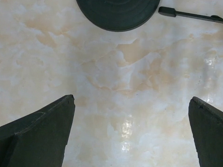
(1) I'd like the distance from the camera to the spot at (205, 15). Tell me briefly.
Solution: The camera is 24.9 cm from the spot at (205, 15).
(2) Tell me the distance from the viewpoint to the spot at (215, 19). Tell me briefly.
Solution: 24.0 cm or so.
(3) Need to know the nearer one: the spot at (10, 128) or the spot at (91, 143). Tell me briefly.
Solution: Closer: the spot at (10, 128)
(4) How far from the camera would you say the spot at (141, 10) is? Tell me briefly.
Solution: 24.1 cm.
